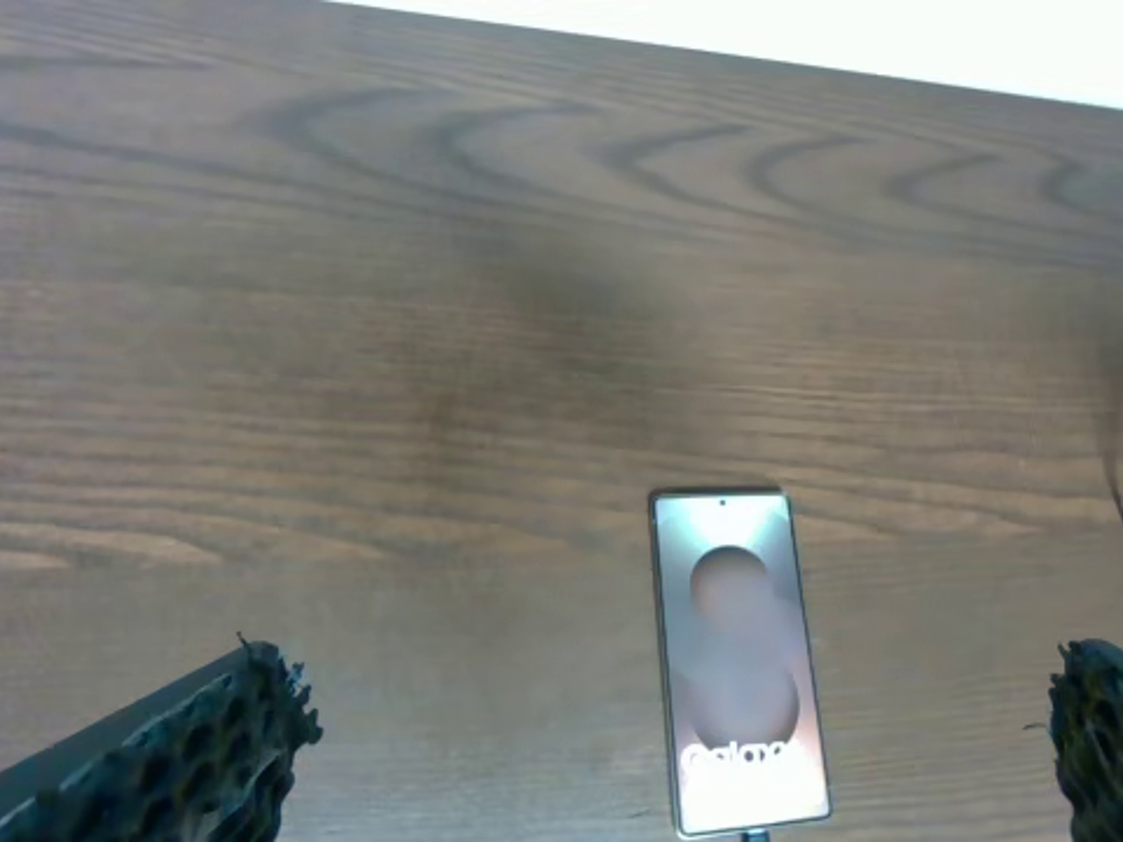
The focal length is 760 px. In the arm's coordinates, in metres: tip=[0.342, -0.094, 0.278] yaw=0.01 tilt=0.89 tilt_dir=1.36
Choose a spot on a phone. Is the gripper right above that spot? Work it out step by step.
Phone: at (749, 780)
Spot straight below the gripper: (495, 727)
Error right in the image ~ 0.120 m
Error up in the image ~ -0.022 m
Image right, in the arm's axes = (cos(yaw), sin(yaw)) = (cos(0.01), sin(0.01)) = (1.000, 0.010)
Image up, in the arm's axes = (-sin(yaw), cos(yaw)) = (-0.010, 1.000)
Move = error right * image right + error up * image up = 0.120 * (1.000, 0.010) + (-0.022) * (-0.010, 1.000) = (0.120, -0.021) m
Target = tip + move = (0.342, -0.094) + (0.120, -0.021) = (0.462, -0.115) m
Length of the move = sqrt(0.120**2 + (-0.021)**2) = 0.122 m
Lined up (within 0.02 m)? 0.122 >= 0.02, so no
